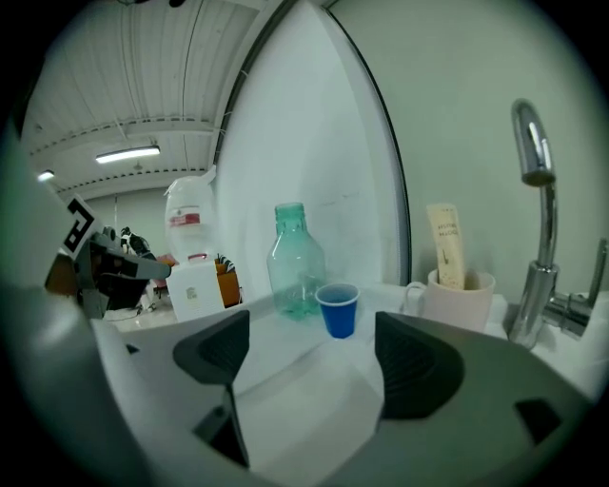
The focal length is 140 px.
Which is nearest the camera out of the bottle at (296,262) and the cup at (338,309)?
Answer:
That would be the cup.
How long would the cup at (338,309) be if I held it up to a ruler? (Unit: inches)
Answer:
Looks like 3.8 in.
